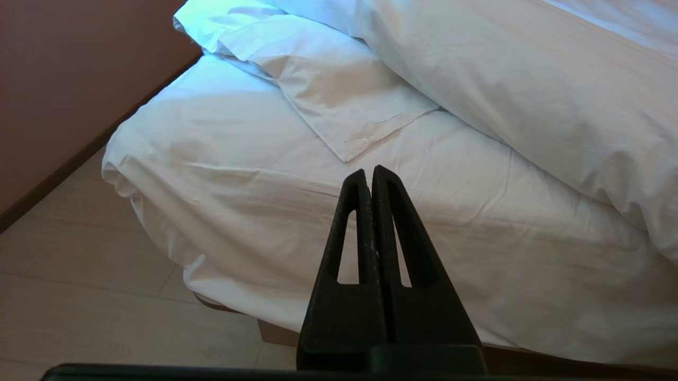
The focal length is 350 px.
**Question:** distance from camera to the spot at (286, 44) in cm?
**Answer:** 52.6 centimetres

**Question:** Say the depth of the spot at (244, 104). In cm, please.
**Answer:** 50.5 centimetres

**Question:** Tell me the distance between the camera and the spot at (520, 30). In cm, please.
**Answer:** 41.5 centimetres

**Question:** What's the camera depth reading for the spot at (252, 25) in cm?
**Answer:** 59.1 centimetres

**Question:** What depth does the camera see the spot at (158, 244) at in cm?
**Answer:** 57.6 centimetres

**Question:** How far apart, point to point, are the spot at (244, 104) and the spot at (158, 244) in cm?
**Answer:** 28.1 centimetres

